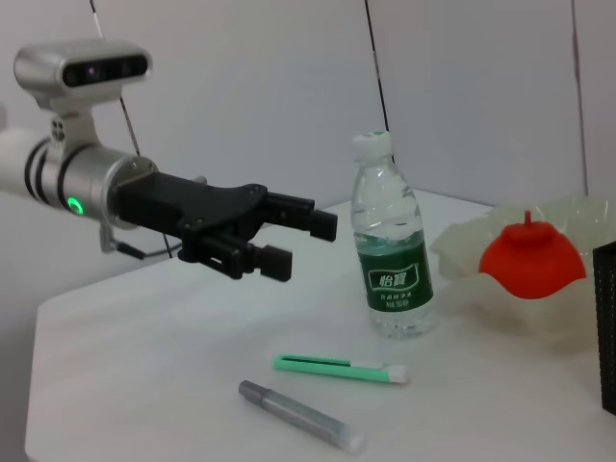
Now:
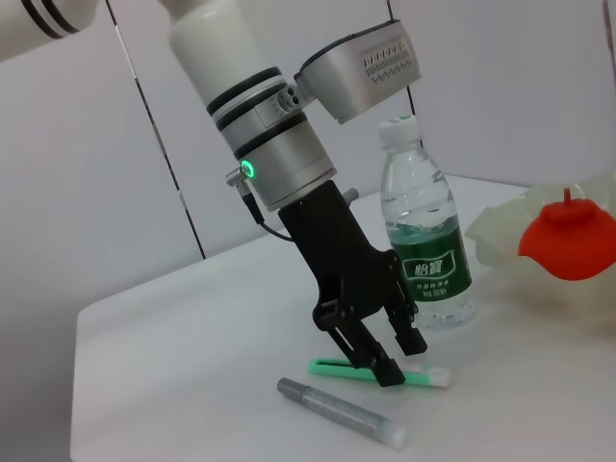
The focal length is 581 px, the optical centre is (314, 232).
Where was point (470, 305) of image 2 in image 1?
[430, 318]
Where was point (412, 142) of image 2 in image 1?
[384, 157]
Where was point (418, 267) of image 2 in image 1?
[382, 278]
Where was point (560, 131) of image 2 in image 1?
[525, 154]
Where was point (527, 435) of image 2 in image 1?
[477, 445]
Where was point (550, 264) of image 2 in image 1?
[508, 282]
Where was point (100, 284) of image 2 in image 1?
[63, 278]
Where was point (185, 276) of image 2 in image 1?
[150, 275]
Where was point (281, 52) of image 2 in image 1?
[261, 58]
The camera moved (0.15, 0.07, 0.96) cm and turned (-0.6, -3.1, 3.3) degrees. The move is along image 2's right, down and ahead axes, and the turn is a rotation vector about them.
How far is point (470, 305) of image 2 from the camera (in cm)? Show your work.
In image 1: (430, 318)
Lens distortion: small
Corrected for the turn = (430, 318) rotated by (0.6, 3.1, -3.3) degrees = (468, 305)
Parallax in x = 468 - 470 = -2 px, too small to triangulate
Depth by eye ≈ 49.4 cm
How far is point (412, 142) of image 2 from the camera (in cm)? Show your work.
In image 1: (384, 157)
Lens distortion: small
Corrected for the turn = (384, 157) rotated by (0.6, 3.1, -3.3) degrees = (412, 145)
Parallax in y = 145 - 142 = 3 px, too small to triangulate
Depth by eye ≈ 45.5 cm
